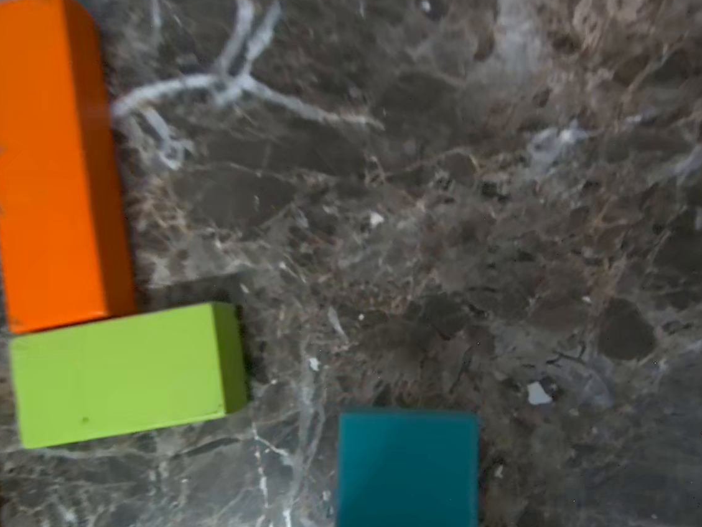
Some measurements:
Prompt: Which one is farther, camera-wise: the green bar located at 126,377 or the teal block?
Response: The green bar.

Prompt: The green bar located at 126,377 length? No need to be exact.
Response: ~63 millimeters.

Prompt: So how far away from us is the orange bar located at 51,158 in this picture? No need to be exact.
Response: ~119 millimeters.

